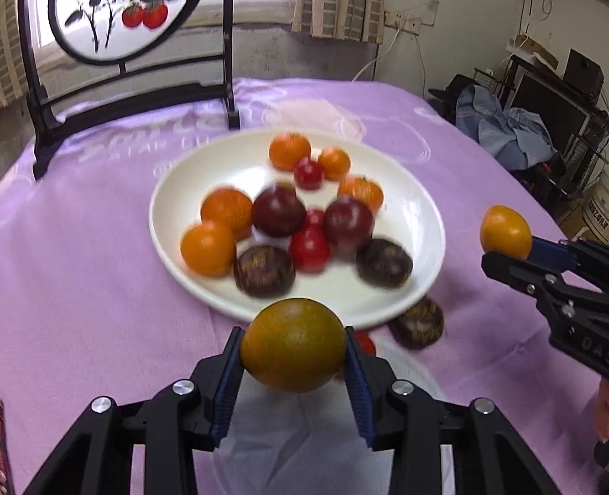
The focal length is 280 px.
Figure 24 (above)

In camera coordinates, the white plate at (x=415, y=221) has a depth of 25.8 cm.
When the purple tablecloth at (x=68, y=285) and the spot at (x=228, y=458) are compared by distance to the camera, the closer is the spot at (x=228, y=458).
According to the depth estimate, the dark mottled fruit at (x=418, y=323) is 17.5 cm from the camera.
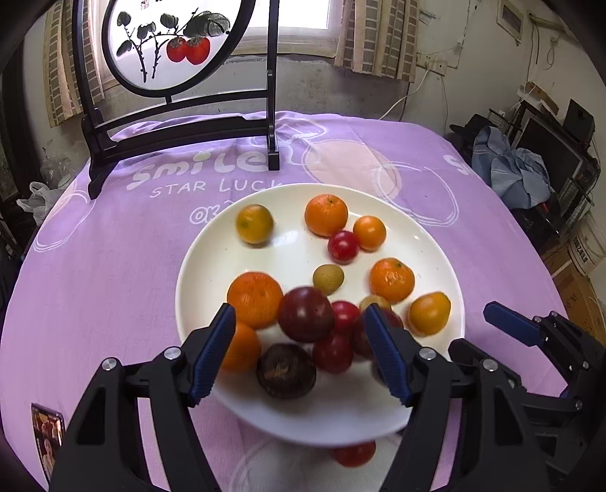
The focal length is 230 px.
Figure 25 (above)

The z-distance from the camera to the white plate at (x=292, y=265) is 22.6 cm.
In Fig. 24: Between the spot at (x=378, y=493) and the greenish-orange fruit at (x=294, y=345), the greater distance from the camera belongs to the spot at (x=378, y=493).
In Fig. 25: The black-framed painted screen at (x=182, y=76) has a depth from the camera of 24.3 cm.
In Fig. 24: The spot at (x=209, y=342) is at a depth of 17.0 cm.
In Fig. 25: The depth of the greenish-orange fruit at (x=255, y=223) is 20.9 cm.
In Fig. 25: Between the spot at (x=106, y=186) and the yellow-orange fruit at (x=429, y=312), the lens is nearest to the yellow-orange fruit at (x=429, y=312).
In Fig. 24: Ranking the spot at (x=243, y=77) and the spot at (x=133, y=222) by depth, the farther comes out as the spot at (x=243, y=77).
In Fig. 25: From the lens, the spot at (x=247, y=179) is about 31.1 cm away.
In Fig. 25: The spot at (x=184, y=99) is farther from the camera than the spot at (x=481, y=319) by 8.9 cm.
